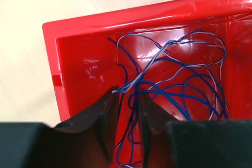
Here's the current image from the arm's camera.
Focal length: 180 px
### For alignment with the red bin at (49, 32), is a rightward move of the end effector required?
No

